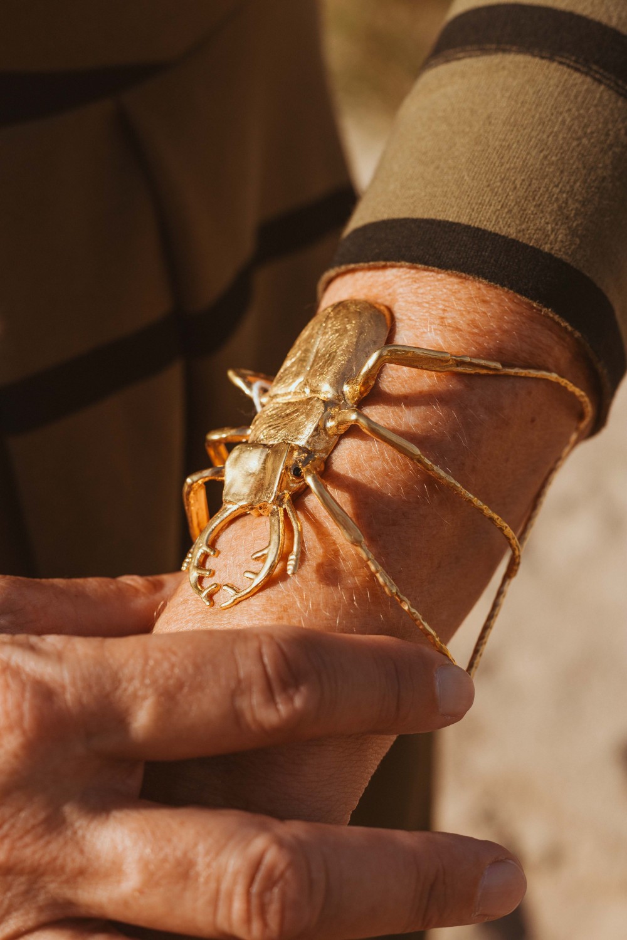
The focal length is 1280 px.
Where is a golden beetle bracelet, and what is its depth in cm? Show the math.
Location: (312, 438)
Endpoints: (185, 509), (555, 373)
Size in the image = √((555 - 185)² + (509 - 373)²) = 394 px
True size ≈ 8.3 cm
Distance from the camera = focal length × true size / size in the image = 1280 × 8.3 / 394 = 27.0 cm
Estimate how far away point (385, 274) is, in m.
0.282
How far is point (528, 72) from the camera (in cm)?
27.8
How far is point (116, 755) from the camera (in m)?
0.232
